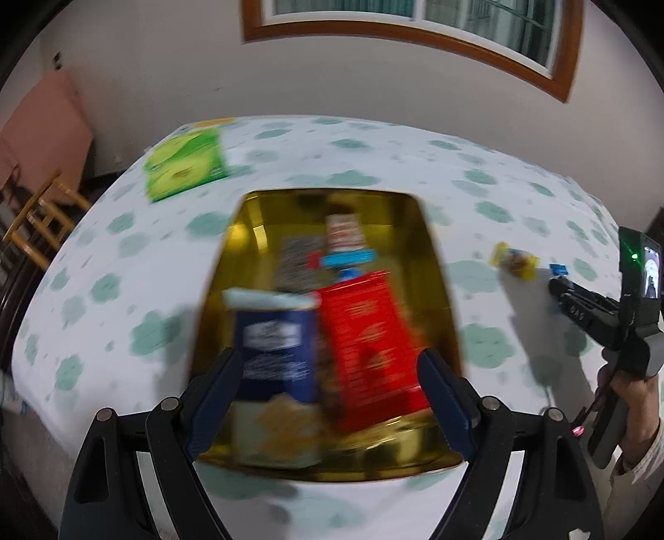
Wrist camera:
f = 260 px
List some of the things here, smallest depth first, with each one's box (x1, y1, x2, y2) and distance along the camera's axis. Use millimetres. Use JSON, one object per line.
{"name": "blue and white snack packet", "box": [222, 288, 321, 468], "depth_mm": 140}
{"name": "red snack packet", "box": [319, 271, 429, 432], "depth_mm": 155}
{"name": "gray snack packet", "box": [273, 235, 325, 293], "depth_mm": 204}
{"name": "small blue wrapped candy", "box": [336, 267, 364, 282], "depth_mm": 205}
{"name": "yellow wrapped candy", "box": [490, 242, 540, 280], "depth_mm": 227}
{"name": "gold metal tray", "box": [191, 189, 461, 482], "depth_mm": 271}
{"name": "green snack bag", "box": [145, 128, 227, 202], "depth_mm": 295}

